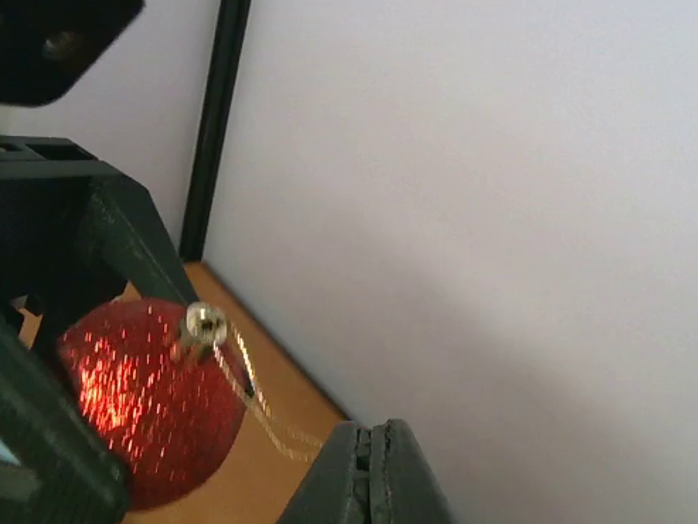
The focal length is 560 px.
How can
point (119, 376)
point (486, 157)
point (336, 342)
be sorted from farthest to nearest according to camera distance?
point (336, 342) → point (486, 157) → point (119, 376)

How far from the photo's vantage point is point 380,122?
1.970 ft

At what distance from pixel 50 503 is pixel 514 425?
50.4 cm

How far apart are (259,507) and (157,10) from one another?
1.926 ft

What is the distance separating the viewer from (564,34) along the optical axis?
0.444m

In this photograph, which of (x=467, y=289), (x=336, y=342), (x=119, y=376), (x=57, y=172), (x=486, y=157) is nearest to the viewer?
(x=119, y=376)

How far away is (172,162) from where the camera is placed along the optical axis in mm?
820

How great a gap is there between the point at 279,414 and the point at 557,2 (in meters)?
0.519

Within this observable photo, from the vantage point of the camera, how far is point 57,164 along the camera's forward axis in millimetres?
159

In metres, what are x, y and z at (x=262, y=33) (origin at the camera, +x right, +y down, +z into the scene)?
(-0.112, -0.296, 0.714)

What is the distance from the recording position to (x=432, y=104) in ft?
1.797

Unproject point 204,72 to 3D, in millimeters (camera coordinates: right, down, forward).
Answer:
(-201, -263, 773)

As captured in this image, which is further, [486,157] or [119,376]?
[486,157]

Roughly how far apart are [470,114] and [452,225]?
0.111 m

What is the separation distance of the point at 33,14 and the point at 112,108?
0.668 metres

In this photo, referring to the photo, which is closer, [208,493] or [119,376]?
[119,376]

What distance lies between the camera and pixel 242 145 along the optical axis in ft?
2.585

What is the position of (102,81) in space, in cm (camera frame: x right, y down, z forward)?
(-30.5, -22.3, 68.8)

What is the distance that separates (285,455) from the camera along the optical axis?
0.618 meters

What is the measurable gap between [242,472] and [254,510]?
0.044 meters

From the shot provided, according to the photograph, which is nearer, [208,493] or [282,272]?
[208,493]

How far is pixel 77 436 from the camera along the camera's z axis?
0.107 m

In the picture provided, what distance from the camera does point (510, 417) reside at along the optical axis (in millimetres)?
548
